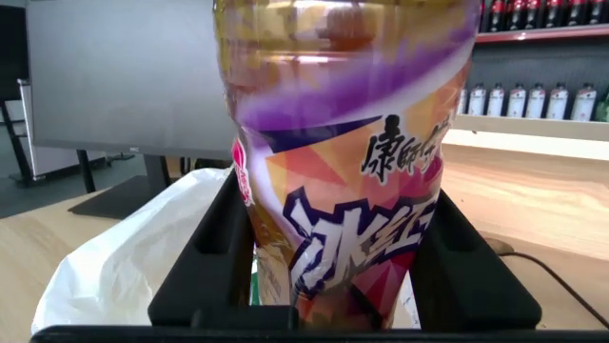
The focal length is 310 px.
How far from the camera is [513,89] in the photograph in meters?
1.671

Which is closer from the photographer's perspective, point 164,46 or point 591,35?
point 164,46

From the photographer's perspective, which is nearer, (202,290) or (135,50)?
(202,290)

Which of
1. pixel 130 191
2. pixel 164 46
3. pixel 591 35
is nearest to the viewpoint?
pixel 164 46

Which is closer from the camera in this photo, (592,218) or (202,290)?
(202,290)

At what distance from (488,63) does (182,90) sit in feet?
5.714

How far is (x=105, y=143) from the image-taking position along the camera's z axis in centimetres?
62.1

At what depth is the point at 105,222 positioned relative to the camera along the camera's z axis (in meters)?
0.566

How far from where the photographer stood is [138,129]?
599mm

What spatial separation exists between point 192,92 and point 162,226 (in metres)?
0.339

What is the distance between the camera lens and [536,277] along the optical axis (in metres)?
0.393

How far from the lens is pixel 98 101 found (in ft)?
1.966

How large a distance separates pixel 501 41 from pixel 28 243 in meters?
2.039

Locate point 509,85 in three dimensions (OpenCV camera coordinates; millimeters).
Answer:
(1132, -483, 1676)

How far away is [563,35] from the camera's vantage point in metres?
1.377

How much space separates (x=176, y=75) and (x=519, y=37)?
1616mm

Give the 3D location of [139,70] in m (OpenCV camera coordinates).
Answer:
(-0.297, -0.189, 0.569)

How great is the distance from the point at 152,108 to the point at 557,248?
2.303 feet

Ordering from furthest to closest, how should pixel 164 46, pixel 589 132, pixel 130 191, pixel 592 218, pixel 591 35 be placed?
pixel 591 35 > pixel 130 191 > pixel 164 46 > pixel 592 218 > pixel 589 132

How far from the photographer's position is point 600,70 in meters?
1.466

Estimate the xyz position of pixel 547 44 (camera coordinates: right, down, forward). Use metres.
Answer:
(1.230, -0.648, 1.534)

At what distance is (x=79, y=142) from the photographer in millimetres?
628

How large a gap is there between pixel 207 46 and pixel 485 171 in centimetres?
49.7
